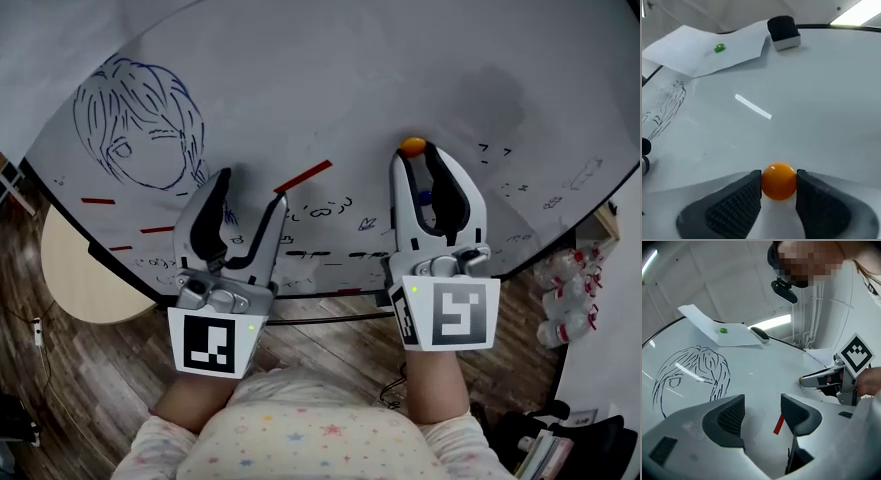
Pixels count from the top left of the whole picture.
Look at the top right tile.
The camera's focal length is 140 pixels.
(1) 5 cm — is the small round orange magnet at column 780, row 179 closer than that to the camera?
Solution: No.
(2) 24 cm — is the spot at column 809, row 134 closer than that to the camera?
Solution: Yes.
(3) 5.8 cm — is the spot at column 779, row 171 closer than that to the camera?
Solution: No.
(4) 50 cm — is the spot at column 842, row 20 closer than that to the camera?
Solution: No.
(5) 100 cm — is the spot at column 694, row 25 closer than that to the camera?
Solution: No.
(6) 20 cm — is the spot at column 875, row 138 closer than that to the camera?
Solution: Yes.
